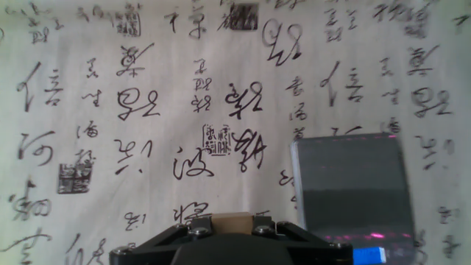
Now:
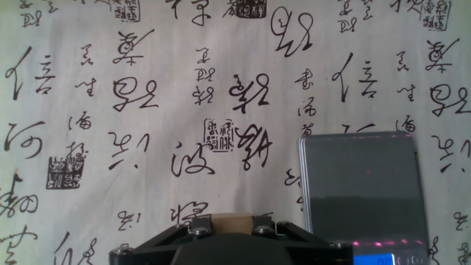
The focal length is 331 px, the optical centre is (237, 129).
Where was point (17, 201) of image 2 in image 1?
[31, 205]
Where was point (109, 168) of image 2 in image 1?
[115, 173]
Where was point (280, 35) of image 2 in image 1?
[271, 46]
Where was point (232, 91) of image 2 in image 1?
[228, 99]
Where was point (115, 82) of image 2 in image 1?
[119, 93]
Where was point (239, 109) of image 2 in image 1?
[235, 115]
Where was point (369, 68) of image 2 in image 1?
[355, 74]
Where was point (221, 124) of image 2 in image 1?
[218, 130]
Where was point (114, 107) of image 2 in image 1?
[119, 116]
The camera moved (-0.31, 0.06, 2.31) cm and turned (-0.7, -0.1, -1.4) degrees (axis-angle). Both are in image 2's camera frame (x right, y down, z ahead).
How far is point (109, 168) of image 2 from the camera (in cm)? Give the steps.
Same point in image 1: (115, 173)
Lens distortion: small
Without the rotation = (115, 173) rotated by (0.7, 0.1, 1.4) degrees = (115, 166)
Shift in x = 115 − 109 = 6 px, too small to triangulate
Depth by eye ≈ 29.4 cm
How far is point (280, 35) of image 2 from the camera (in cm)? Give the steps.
Same point in image 1: (271, 46)
Lens distortion: small
Without the rotation = (271, 46) rotated by (0.7, 0.1, 1.4) degrees = (274, 43)
Shift in y = 43 − 35 = 8 px, too small to triangulate
Depth by eye ≈ 32.7 cm
